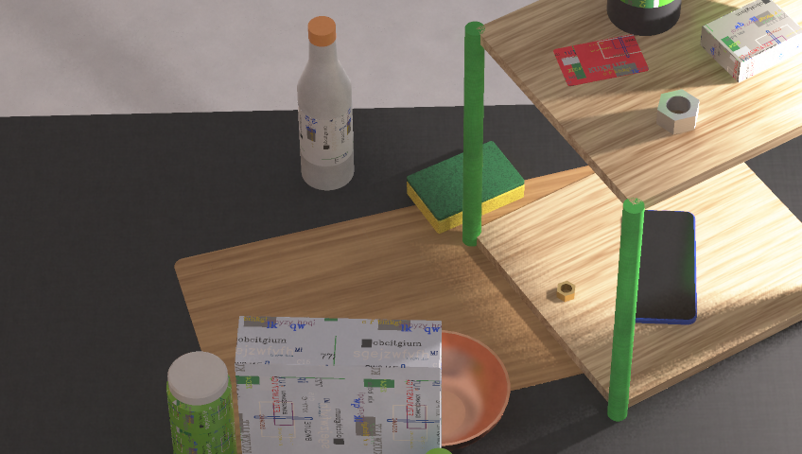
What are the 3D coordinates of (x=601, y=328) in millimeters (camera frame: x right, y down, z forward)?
(216, 109, 3065)

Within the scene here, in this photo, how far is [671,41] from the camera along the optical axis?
290.8 centimetres

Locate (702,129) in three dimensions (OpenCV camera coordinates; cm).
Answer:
(29.9, -9.7, 282.6)

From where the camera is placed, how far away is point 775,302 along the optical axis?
121.55 inches

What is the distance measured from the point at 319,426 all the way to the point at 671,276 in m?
0.52

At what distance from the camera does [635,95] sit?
2.86m

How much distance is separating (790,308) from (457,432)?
395 millimetres

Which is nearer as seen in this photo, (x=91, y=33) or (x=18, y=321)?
(x=18, y=321)

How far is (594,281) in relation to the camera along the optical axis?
10.201 feet

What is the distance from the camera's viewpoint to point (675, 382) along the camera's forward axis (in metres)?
3.03

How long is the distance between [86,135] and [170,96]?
41.37 inches

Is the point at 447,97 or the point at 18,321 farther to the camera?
the point at 447,97

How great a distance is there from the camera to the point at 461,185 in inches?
125.39

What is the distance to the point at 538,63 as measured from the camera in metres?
2.89

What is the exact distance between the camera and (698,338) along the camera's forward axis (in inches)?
120.29

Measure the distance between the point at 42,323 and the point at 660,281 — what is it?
2.209ft

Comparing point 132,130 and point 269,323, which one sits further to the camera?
point 132,130

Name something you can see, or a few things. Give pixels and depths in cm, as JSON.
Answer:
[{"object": "nut", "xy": [566, 287], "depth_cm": 309.8}]
